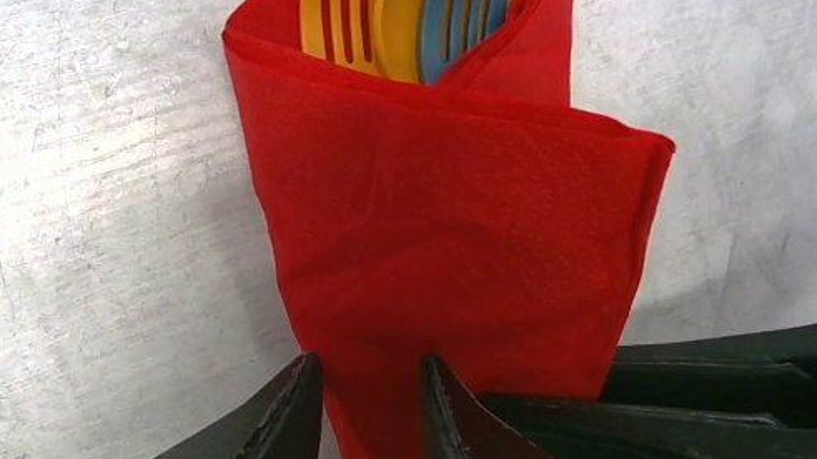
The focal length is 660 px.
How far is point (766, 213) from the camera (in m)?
0.207
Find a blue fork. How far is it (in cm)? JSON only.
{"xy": [458, 19], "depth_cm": 15.5}
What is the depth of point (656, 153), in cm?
12.2
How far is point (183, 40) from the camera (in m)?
0.151
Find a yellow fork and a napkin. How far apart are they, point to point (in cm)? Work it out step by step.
Yellow fork: pixel (310, 10), depth ≈ 15.3 cm
Napkin: pixel (461, 218), depth ≈ 13.1 cm
Difference in the image plane ≈ 6.1 cm
Depth difference = 15.3 − 13.1 = 2.2 cm
Straight-line distance = √(difference in the image plane² + depth difference²) = √(6.1² + 2.2²) = 6.5 cm
